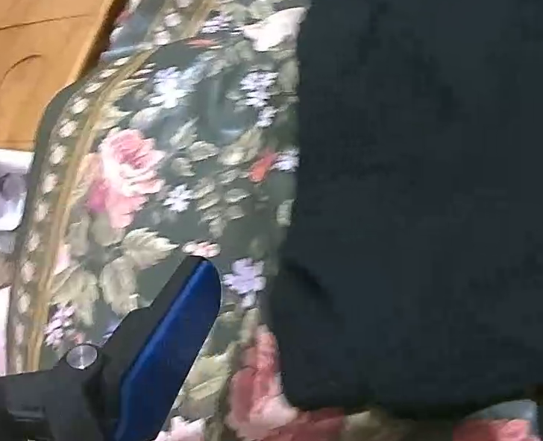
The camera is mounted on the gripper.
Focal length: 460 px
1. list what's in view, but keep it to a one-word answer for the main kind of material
Fabric
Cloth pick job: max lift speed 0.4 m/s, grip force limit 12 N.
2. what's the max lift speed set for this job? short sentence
The max lift speed is 0.4 m/s.
3. How far is the point near (x=27, y=13) from me, looking through this camera, in cm? No need to be exact. Don't use digits.
forty-four centimetres
4. Is the surface at (x=177, y=345) less than 20 centimetres away from where the picture was taken?
yes
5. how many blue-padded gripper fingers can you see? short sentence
There is one blue-padded gripper finger in view.
6. In the actual world, the surface at (x=174, y=123) is how far from the point near (x=27, y=13), in cm? No need to be exact. Don't use digits.
thirty-four centimetres
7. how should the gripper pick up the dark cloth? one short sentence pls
Pinch a fold near its edge and lift slowly so it doesn't drag the fabric underneath.
